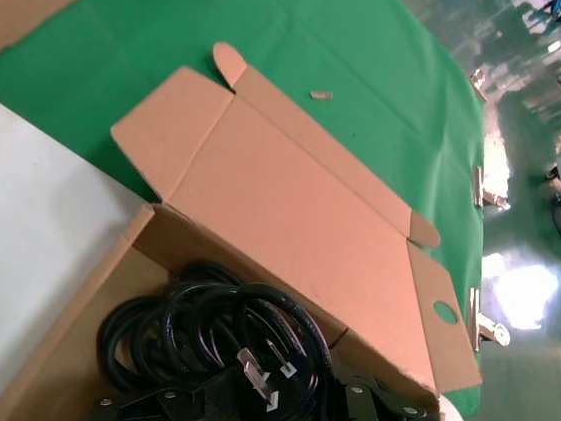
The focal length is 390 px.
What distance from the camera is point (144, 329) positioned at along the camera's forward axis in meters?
0.215

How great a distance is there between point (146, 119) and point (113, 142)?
3.5 centimetres

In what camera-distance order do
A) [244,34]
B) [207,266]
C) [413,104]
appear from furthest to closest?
[413,104] → [244,34] → [207,266]

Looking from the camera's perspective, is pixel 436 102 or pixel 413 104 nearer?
pixel 413 104

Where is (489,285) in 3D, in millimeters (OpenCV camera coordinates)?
(1108, 399, 2086)

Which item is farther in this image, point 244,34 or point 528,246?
point 528,246

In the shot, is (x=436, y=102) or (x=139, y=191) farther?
(x=436, y=102)

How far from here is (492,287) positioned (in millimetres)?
2090

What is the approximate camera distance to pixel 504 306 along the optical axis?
2089 mm

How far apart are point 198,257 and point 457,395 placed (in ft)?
1.027

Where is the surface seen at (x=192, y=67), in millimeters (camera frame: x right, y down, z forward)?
(-76, -124, 338)

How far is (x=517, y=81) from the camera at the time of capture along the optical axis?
369.7cm

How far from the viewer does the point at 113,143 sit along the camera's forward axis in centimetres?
26.7

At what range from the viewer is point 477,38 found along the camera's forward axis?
351.0cm

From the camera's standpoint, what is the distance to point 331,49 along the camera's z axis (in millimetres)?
484

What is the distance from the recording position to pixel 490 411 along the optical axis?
5.586ft

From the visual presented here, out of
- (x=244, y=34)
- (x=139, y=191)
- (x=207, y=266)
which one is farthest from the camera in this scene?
(x=244, y=34)

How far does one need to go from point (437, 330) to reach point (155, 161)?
0.853ft

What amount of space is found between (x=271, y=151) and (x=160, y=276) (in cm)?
13.9

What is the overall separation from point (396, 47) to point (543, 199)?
2961 millimetres

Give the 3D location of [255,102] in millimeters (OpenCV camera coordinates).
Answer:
(-23, -99, 362)

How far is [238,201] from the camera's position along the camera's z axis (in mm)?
260

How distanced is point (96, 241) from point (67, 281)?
2.9cm
